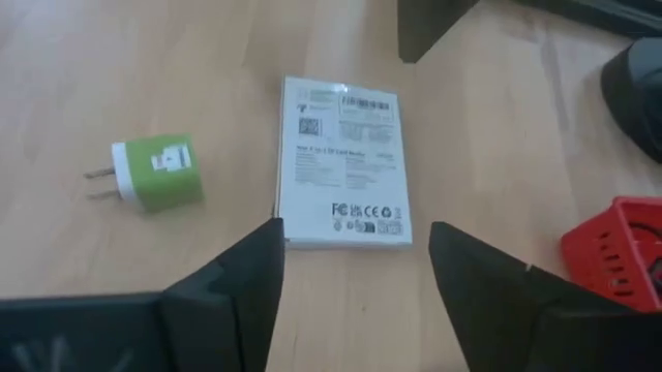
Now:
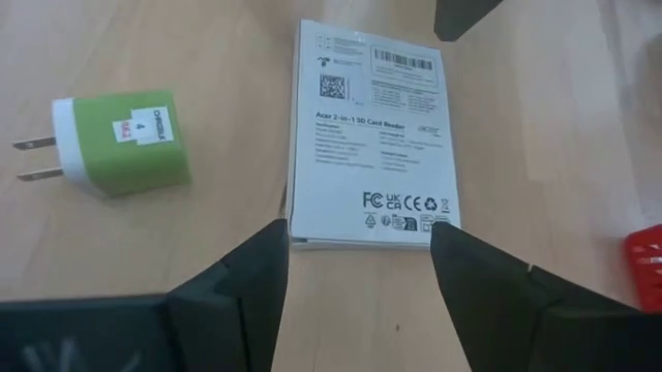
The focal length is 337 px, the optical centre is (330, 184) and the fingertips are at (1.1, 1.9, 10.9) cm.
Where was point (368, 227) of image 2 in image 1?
[336, 230]
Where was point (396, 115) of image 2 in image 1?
[359, 145]
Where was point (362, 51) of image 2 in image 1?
[332, 98]
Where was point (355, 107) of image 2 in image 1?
[326, 141]
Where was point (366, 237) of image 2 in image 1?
[334, 238]
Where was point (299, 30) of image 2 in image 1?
[284, 85]
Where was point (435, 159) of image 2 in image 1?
[390, 178]
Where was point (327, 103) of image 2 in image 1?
[305, 139]
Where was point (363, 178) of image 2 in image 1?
[332, 194]
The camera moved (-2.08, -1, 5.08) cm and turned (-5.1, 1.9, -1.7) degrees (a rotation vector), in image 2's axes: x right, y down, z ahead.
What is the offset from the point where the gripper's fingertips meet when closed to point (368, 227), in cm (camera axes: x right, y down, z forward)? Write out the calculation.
In image 1: (336, 230)
Lens distortion: small
With the camera's turn undone = (336, 230) rotated by (5.1, -1.9, 1.7) degrees = (324, 200)
Parallax in x = 324 - 368 = -44 px
Pixels from centre = 324 - 330 = -6 px
Depth = (focal length * move right - pixels from centre * move ahead) / parallax = (337 * (-2.08) - (-6) * 5.08) / (-44) = (-700.96 - (-30.48)) / (-44) = -670.48 / (-44) = 15.2 cm
Right of the camera = (x - centre x) * depth / focal length = (368 - 330) * 15.2 / 337 = 1.7 cm
Down from the camera = (y - centre y) * depth / focal length = (227 - 184) * 15.2 / 337 = 1.9 cm
From the fingertips = (right, down, depth) - fingertips = (1.7, 1.9, 15.2) - (1.1, 1.9, 10.9) = (0.6, 0.0, 4.3) cm
Would closing now pinch that exact spot? no
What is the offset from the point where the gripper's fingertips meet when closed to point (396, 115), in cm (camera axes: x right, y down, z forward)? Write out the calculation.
In image 1: (359, 145)
Lens distortion: small
With the camera's turn undone = (359, 145) rotated by (5.1, -1.9, 1.7) degrees = (350, 115)
Parallax in x = 350 - 396 = -46 px
Pixels from centre = 350 - 330 = 20 px
Depth = (focal length * move right - pixels from centre * move ahead) / parallax = (337 * (-2.08) - 20 * 5.08) / (-46) = (-700.96 - 101.6) / (-46) = -802.56 / (-46) = 17.4 cm
Right of the camera = (x - centre x) * depth / focal length = (396 - 330) * 17.4 / 337 = 3.4 cm
Down from the camera = (y - centre y) * depth / focal length = (115 - 184) * 17.4 / 337 = -3.6 cm
From the fingertips = (right, down, depth) - fingertips = (3.4, -3.6, 17.4) - (1.1, 1.9, 10.9) = (2.3, -5.5, 6.5) cm
Would closing now pinch that exact spot? no
